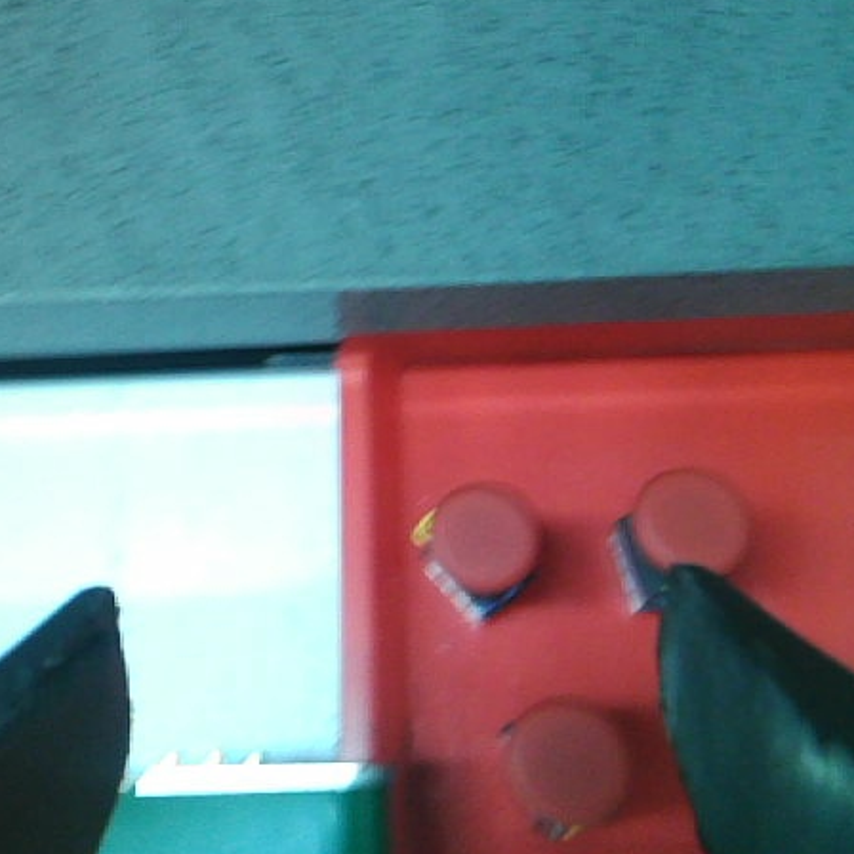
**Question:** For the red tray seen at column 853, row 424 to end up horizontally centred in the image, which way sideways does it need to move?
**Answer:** left

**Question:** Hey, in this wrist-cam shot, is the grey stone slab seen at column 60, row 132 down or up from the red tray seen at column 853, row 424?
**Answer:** up

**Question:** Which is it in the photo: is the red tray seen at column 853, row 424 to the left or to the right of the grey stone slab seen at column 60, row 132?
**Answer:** right

